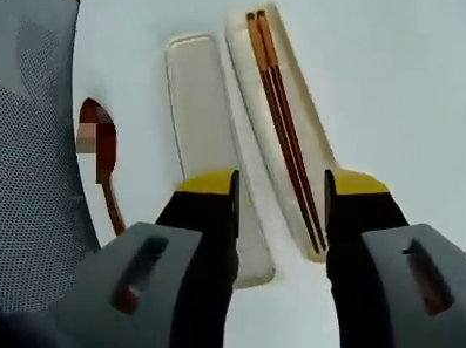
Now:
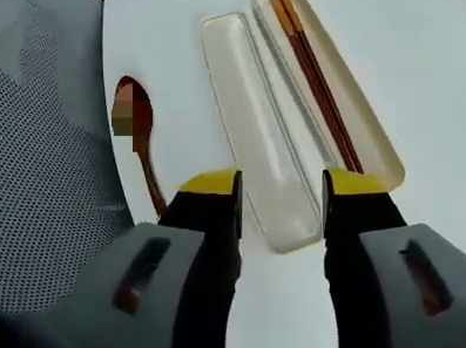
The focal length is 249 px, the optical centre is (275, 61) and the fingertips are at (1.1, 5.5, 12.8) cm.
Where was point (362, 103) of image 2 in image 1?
[327, 151]
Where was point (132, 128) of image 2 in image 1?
[95, 149]
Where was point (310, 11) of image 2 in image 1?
[287, 41]
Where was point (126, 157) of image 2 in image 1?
[90, 182]
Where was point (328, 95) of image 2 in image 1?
[292, 137]
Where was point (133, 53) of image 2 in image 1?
[99, 68]
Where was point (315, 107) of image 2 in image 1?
[276, 148]
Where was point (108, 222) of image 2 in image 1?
[73, 220]
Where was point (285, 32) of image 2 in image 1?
[258, 63]
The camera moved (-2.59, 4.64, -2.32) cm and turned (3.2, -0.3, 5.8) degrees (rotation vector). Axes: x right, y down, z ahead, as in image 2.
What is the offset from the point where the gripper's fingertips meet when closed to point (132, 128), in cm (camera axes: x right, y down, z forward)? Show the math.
Same point in image 1: (95, 149)
Lens distortion: too large to triangulate
Depth ≈ 19.6 cm
Right of the camera ≈ -13.3 cm
Down from the camera ≈ 6.2 cm
Offset = (right, down, depth) − fingertips = (-13.3, 6.2, 19.6) − (1.1, 5.5, 12.8) = (-14.4, 0.7, 6.8) cm
Is that point where the fingertips would close? no
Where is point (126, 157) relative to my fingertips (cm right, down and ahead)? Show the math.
Same point in image 1: (90, 182)
Lens distortion: too large to triangulate
Depth ≈ 19.1 cm
Right of the camera ≈ -14.1 cm
Down from the camera ≈ 9.1 cm
Offset = (right, down, depth) − fingertips = (-14.1, 9.1, 19.1) − (1.1, 5.5, 12.8) = (-15.2, 3.6, 6.3) cm
Is that point where the fingertips would close? no
